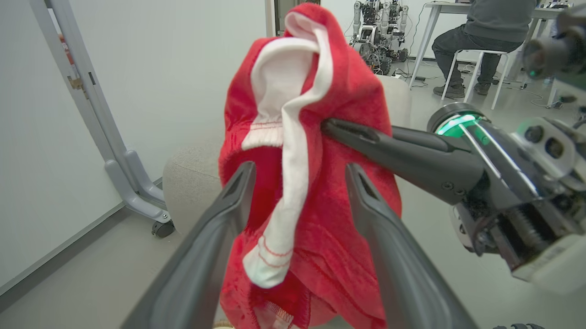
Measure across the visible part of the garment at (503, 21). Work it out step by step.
Real span ≈ 36.9 cm
Endpoints: (467, 21), (530, 21)
Span in the image = 530 - 467 = 63 px
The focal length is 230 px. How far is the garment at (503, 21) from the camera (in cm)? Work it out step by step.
Depth = focal length · real span / span in the image = 230 · 36.9 / 63 = 134.7 cm
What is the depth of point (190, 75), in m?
0.90
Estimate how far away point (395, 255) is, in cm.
6.3
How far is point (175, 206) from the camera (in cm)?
54.9
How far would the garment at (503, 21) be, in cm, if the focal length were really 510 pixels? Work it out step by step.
Depth = focal length · real span / span in the image = 510 · 36.9 / 63 = 298.7 cm
